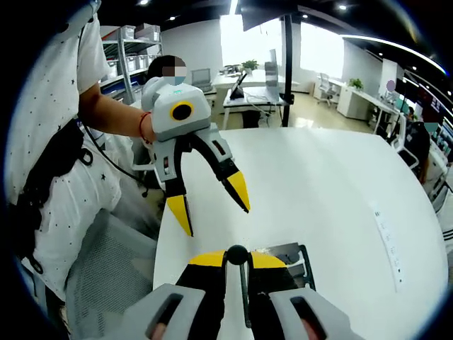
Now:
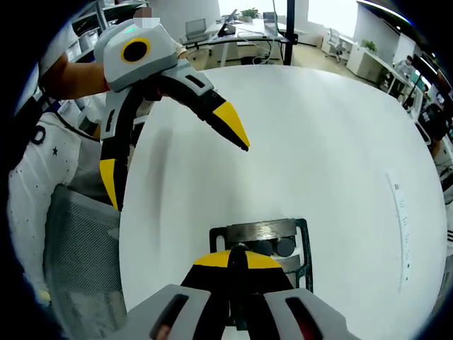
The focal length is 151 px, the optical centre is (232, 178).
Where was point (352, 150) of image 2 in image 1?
[337, 194]
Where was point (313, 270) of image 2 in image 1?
[314, 280]
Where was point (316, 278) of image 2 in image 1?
[317, 284]
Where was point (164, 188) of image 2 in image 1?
[199, 227]
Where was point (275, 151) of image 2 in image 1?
[281, 201]
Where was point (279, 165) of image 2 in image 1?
[284, 210]
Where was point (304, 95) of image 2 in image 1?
[300, 155]
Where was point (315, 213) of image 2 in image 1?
[311, 240]
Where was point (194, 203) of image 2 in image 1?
[225, 238]
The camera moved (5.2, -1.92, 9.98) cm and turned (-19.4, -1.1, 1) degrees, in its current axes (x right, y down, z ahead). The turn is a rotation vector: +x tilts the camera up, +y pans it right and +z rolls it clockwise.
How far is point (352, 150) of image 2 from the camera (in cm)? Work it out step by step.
Match in image 1: (337, 194)
Lens distortion: too large to triangulate
Depth ≈ 23.6 cm
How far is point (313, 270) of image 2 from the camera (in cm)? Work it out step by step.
Match in image 1: (314, 280)
Lens distortion: too large to triangulate
Depth ≈ 16.4 cm
